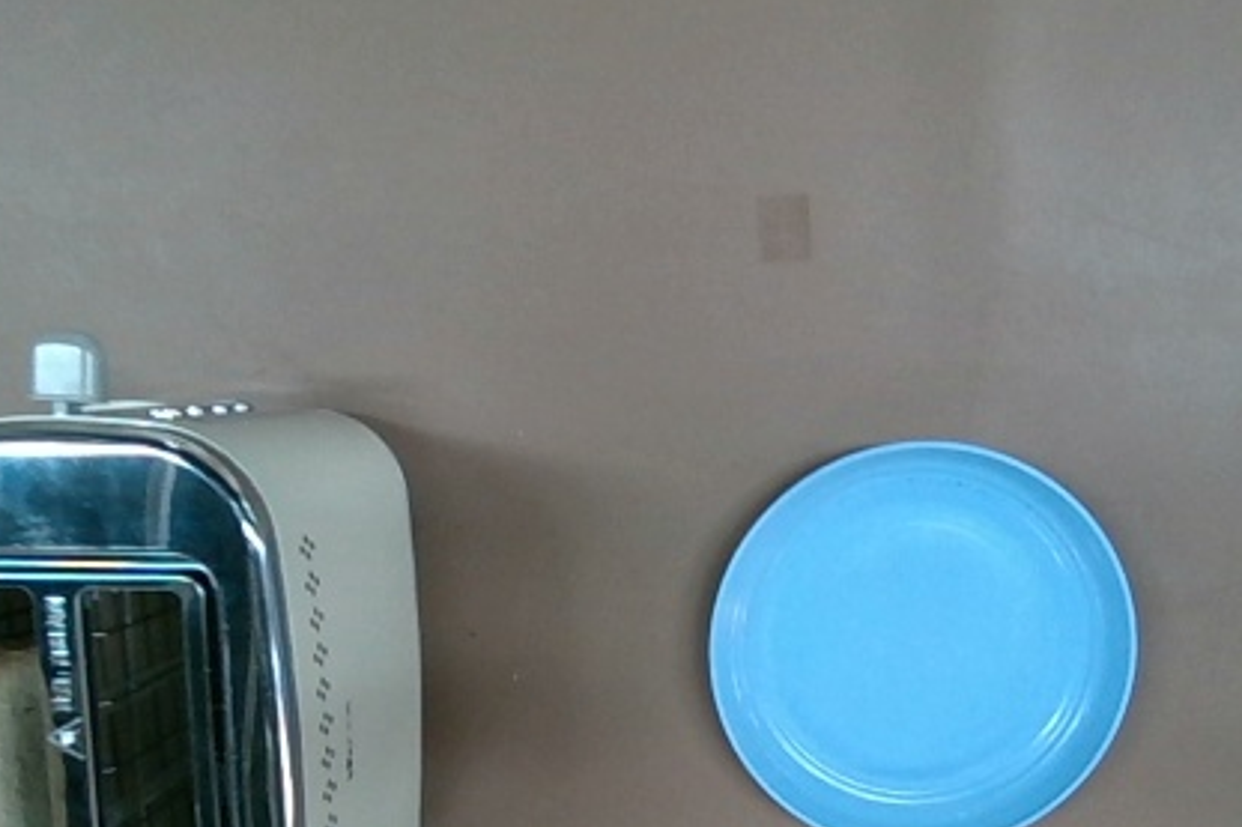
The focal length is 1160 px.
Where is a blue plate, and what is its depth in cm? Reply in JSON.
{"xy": [927, 616], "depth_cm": 55.3}
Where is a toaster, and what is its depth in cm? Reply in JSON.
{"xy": [198, 562], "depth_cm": 38.3}
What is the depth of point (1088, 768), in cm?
55.0
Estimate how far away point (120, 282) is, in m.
0.549
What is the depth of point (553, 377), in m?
0.548
